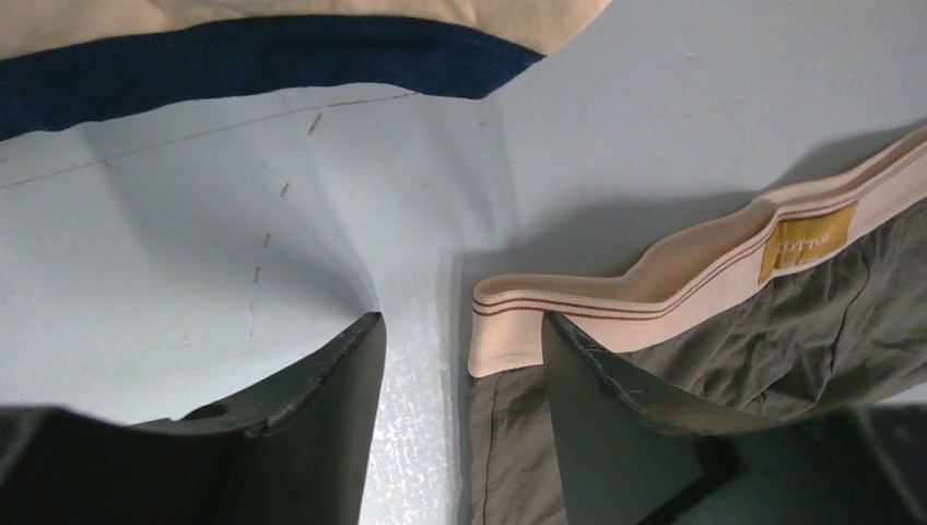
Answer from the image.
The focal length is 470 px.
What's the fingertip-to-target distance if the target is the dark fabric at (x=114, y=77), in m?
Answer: 0.105 m in a straight line.
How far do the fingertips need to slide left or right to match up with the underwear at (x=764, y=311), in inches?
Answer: That's 5.8 in right.
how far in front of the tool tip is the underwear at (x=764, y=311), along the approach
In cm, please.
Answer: 4.7 cm along the approach axis.
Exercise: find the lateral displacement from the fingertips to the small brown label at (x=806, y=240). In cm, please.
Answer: Roughly 15.3 cm right for the small brown label at (x=806, y=240).
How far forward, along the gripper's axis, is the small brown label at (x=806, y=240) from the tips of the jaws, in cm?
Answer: Close to 6.0 cm.
